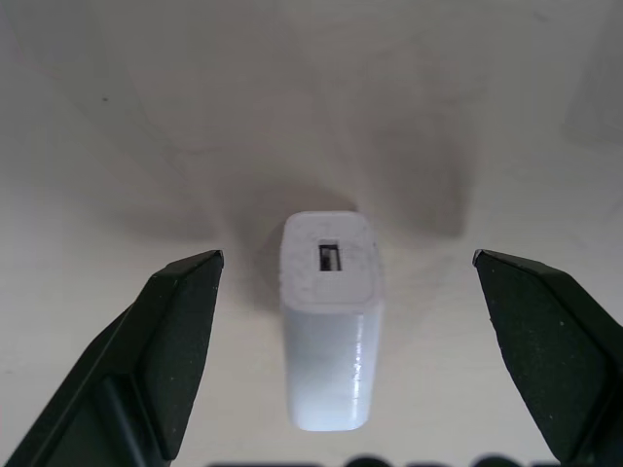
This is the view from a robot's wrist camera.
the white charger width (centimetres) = 2.2
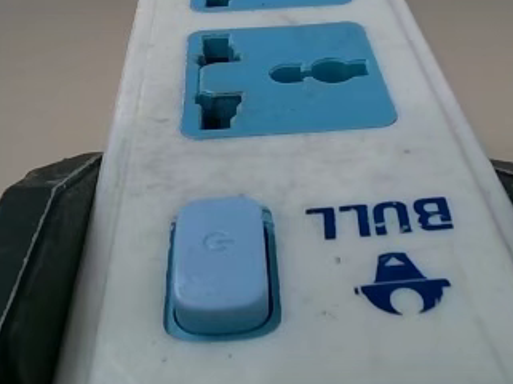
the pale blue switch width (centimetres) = 1.1
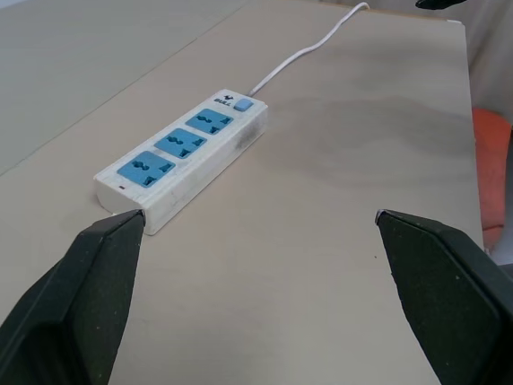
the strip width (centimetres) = 6.2
